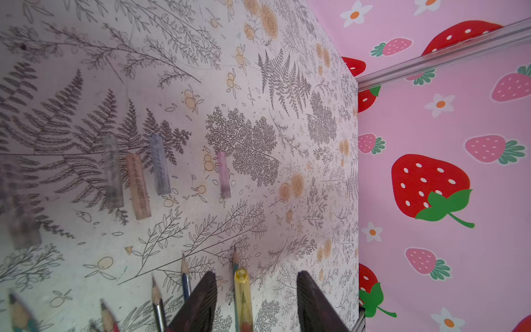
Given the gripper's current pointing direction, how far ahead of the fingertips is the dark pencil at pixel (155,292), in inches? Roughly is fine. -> About 1 in along the axis.
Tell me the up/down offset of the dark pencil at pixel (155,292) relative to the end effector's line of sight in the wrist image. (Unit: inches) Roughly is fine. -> Around 2 in down, I think.
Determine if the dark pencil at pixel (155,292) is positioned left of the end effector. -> yes
